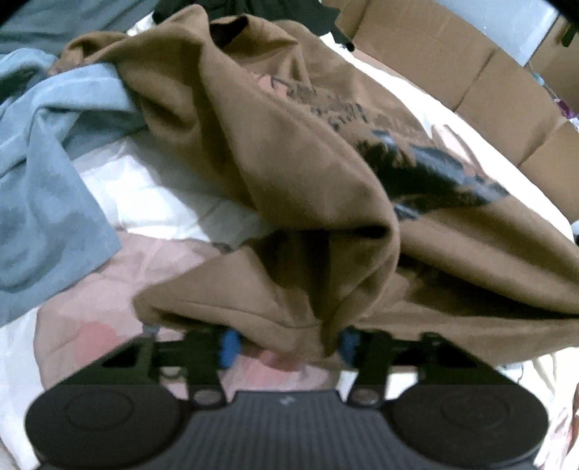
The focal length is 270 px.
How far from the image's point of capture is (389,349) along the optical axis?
0.082 metres

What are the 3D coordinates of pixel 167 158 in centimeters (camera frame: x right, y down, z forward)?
(-9.2, -6.8, 18.5)

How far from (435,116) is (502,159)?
234mm

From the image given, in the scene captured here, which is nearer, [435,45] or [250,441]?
[250,441]

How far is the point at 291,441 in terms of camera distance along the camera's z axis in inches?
1.64

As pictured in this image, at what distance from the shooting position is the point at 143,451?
0.034 metres

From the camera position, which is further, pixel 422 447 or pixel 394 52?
pixel 394 52

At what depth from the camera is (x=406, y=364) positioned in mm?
83

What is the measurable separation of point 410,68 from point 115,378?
0.815m

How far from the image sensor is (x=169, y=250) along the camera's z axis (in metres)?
0.167

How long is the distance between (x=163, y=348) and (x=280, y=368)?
0.304 ft

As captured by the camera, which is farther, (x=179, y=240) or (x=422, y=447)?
(x=179, y=240)

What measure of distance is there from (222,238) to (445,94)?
717mm

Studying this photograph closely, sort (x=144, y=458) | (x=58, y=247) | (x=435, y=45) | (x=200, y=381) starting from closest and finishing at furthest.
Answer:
(x=144, y=458) < (x=200, y=381) < (x=58, y=247) < (x=435, y=45)

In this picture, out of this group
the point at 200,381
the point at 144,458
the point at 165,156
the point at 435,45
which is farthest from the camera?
the point at 435,45

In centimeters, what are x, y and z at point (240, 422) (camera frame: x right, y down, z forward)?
(-1.0, 3.6, 4.7)

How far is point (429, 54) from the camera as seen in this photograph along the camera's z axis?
0.493 meters

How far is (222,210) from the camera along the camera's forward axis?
0.600 ft

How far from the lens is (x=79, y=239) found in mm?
141

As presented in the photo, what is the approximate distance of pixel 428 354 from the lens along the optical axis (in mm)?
77

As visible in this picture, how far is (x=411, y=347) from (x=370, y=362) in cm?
2.0

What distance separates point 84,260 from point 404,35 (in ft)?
2.633

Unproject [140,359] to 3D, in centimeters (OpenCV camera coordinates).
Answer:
(-4.5, 3.5, 6.9)
